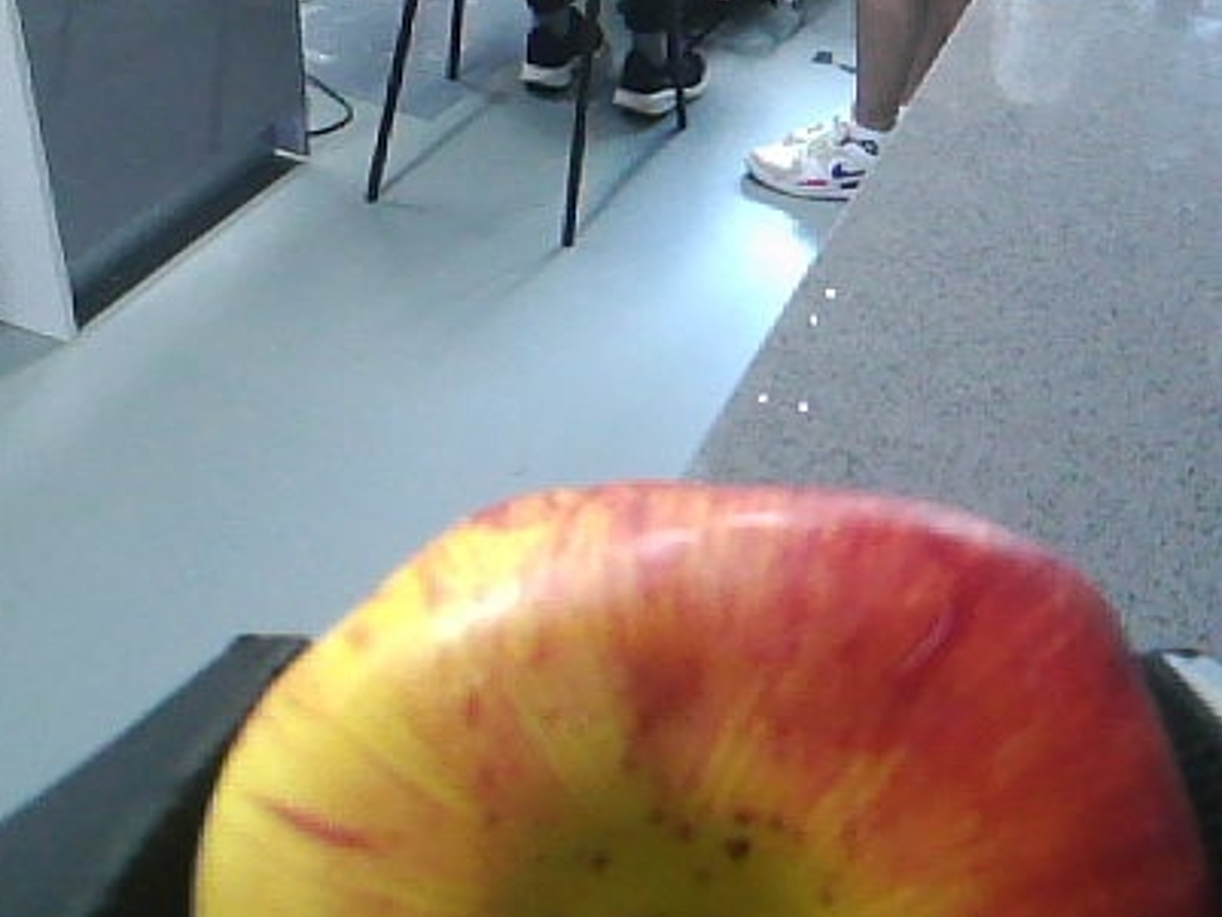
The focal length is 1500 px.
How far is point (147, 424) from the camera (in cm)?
206.5
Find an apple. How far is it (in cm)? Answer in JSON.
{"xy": [696, 817], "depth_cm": 9.0}
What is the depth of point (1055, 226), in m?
1.010
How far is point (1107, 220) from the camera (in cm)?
102.5
